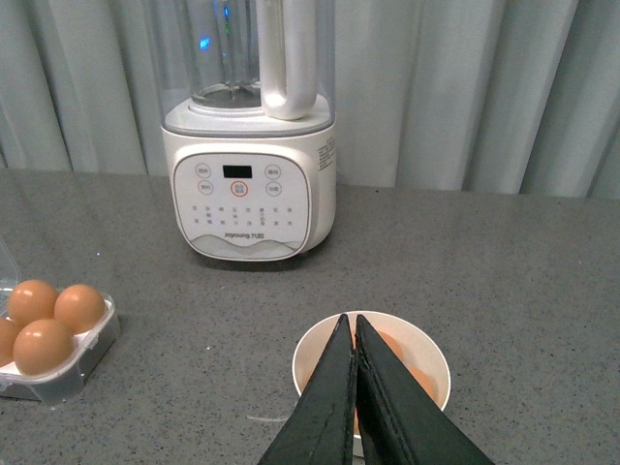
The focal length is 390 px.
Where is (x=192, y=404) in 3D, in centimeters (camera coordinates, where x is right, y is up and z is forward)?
(-9.8, -13.9, 31.9)

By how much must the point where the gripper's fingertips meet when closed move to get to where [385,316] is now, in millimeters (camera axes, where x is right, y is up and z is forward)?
(58, -47, 241)

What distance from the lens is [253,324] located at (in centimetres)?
39.9

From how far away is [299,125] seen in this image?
399mm

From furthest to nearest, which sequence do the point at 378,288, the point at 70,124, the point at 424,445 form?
the point at 70,124 → the point at 378,288 → the point at 424,445

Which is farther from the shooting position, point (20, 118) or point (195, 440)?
point (20, 118)

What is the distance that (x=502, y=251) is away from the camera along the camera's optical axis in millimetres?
515

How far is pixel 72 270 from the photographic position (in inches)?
18.93

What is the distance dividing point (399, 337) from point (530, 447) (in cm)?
12.2

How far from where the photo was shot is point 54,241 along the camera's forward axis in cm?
53.9

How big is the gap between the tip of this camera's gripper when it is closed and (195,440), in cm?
25.3

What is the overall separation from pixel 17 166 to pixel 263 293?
2.125 feet

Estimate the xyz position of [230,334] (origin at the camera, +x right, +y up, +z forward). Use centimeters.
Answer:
(-8.1, -9.7, 38.7)

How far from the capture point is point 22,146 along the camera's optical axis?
2.320 ft

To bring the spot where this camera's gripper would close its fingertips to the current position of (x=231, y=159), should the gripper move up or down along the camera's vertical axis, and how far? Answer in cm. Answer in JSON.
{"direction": "up", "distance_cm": 10.1}

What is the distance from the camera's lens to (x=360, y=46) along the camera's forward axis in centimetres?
58.6

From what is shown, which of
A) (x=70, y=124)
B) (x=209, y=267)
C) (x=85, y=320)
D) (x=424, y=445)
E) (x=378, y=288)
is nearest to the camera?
(x=424, y=445)

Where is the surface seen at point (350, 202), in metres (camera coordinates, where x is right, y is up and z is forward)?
(0.065, 0.057, 0.638)

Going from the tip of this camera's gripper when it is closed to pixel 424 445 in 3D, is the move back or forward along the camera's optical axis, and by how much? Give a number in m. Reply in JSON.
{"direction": "back", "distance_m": 0.040}

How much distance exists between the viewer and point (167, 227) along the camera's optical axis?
22.51 inches

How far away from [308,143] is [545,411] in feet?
1.054

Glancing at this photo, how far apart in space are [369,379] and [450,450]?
0.83 inches

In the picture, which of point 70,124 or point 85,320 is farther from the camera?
point 70,124

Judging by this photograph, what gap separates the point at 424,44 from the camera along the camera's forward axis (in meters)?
0.595

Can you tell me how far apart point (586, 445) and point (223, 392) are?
11.26 inches

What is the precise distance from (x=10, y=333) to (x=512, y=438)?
416 millimetres
